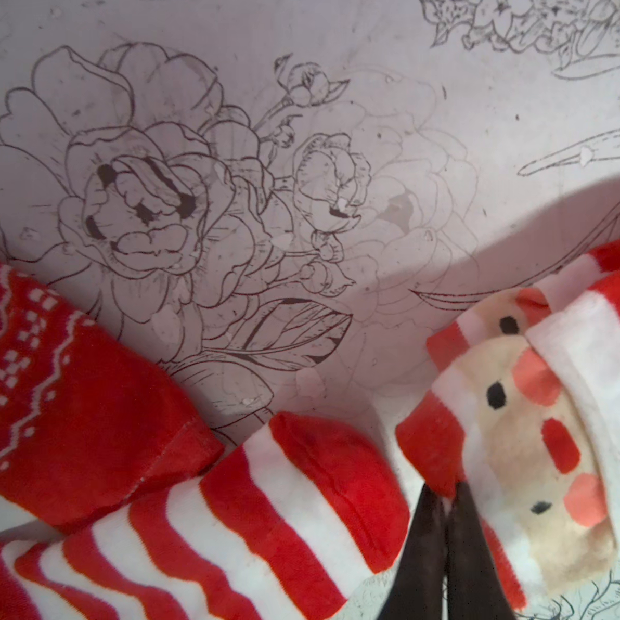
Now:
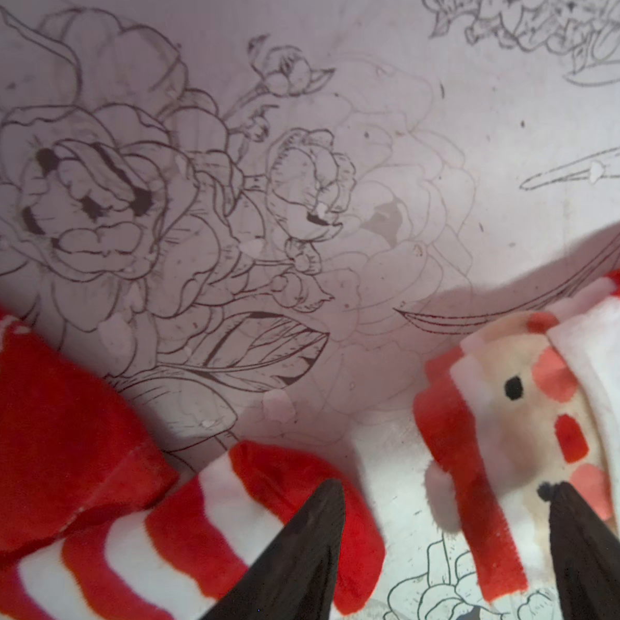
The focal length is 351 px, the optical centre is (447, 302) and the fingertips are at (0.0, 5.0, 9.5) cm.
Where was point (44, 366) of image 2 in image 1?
[107, 354]
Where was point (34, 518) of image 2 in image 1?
[103, 488]
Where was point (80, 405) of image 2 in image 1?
[138, 388]
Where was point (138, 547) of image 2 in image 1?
[194, 508]
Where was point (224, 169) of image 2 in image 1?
[257, 173]
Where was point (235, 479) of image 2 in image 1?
[275, 445]
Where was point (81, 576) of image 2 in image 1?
[146, 535]
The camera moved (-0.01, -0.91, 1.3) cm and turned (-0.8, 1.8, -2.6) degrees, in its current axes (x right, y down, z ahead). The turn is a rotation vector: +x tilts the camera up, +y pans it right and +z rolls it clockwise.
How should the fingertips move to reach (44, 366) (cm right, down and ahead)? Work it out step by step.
Match in image 1: (107, 354)
Lens distortion: small
Without the rotation = (107, 354) rotated by (0.8, -1.8, 2.6) degrees = (84, 334)
Parallax in x = 84 - 44 = 40 px
Pixels from centre = 84 - 447 = -363 px
Depth = (focal length * move right - pixels from centre * move ahead) / parallax = (351 * (-0.01) - (-363) * 1.3) / 40 = (-3.51 - (-471.9)) / 40 = 468.39 / 40 = 11.7 cm
Right of the camera = (x - centre x) * depth / focal length = (44 - 447) * 11.7 / 351 = -13.4 cm
Down from the camera = (y - centre y) * depth / focal length = (366 - 302) * 11.7 / 351 = 2.1 cm
From the fingertips = (right, down, depth) - fingertips = (-13.4, 2.1, 11.7) - (0.0, 5.0, 9.5) = (-13.4, -2.9, 2.2) cm
If I closed now, would that point be between the fingertips? no
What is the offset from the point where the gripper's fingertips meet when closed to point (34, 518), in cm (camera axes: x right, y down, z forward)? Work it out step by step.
Match in image 1: (103, 488)
Lens distortion: small
Without the rotation = (103, 488) rotated by (0.8, -1.8, 2.6) degrees = (75, 471)
Parallax in y = 471 - 518 = -47 px
Pixels from centre = 471 - 302 = 169 px
Depth = (focal length * move down - pixels from centre * move ahead) / parallax = (351 * (-0.91) - 169 * 1.3) / (-47) = (-319.41 - 219.7) / (-47) = -539.11 / (-47) = 11.5 cm
Right of the camera ~ -13.6 cm
Down from the camera ~ 6.7 cm
From the fingertips = (right, down, depth) - fingertips = (-13.6, 6.7, 11.5) - (0.0, 5.0, 9.5) = (-13.6, 1.7, 2.0) cm
If I closed now, would that point be between the fingertips? no
